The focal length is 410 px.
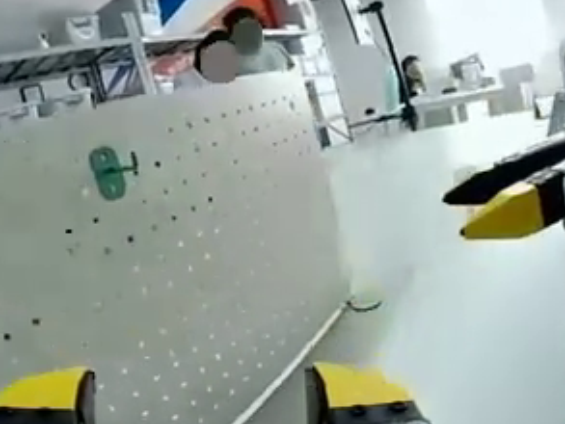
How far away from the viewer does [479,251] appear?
2.166ft

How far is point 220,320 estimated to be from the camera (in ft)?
1.319

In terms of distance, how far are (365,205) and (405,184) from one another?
175 millimetres

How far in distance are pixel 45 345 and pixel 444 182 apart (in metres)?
1.061

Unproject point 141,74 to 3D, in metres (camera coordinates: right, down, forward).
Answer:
(-0.947, -0.949, 2.566)

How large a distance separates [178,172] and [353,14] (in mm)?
1972

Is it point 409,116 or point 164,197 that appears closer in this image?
point 164,197

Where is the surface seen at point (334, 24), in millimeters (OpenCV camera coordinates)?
(776, -2439, 4978)

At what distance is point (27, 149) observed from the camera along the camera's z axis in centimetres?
24.6

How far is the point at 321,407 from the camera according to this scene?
0.306 feet

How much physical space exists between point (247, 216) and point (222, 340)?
0.135 meters

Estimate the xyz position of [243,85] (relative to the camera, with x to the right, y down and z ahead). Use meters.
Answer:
(-0.042, -0.144, 0.451)

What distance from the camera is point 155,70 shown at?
10.867 feet

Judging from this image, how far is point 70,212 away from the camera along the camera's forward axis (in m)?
0.274

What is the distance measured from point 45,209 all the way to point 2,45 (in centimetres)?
293.4

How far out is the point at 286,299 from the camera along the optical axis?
1.639ft

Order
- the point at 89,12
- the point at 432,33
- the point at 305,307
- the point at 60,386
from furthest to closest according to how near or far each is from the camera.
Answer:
the point at 432,33, the point at 89,12, the point at 305,307, the point at 60,386

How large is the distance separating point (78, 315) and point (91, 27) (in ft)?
9.067

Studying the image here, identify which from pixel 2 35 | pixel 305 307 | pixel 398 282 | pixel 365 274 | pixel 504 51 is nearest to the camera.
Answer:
pixel 305 307

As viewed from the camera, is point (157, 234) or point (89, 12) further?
point (89, 12)

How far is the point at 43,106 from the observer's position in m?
2.063

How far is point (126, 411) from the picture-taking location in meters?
0.304

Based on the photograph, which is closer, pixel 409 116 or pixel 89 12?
pixel 409 116
